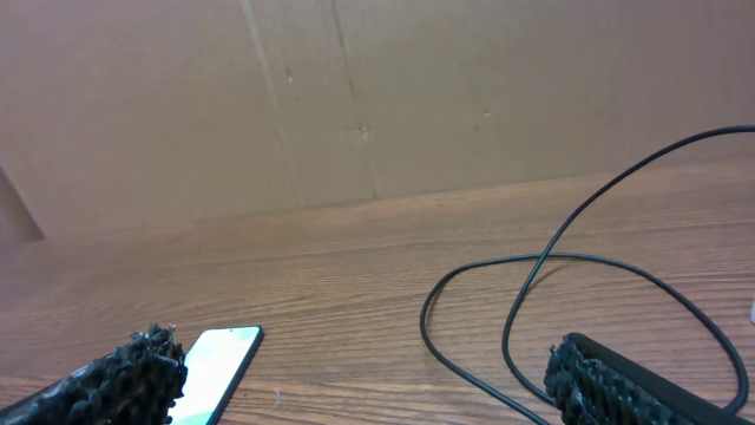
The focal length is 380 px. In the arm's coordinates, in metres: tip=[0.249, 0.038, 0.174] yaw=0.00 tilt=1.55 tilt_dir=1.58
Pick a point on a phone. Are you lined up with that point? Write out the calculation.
Phone: at (221, 353)
Where the gripper would land if lowered straight down: below the picture
Error right in the picture ~ -0.199 m
Error up in the picture ~ 0.209 m
Picture right, in the arm's axes = (cos(yaw), sin(yaw)) = (cos(0.00), sin(0.00)) = (1.000, 0.000)
Picture up, in the arm's axes = (-sin(yaw), cos(yaw)) = (0.000, 1.000)
Move = error right * picture right + error up * picture up = -0.199 * (1.000, 0.000) + 0.209 * (0.000, 1.000) = (-0.199, 0.209) m
New position = tip + move = (0.249, 0.038) + (-0.199, 0.209) = (0.050, 0.247) m
Distance to move = sqrt((-0.199)**2 + 0.209**2) = 0.289 m
Lined up (within 0.02 m)? 0.289 >= 0.02, so no
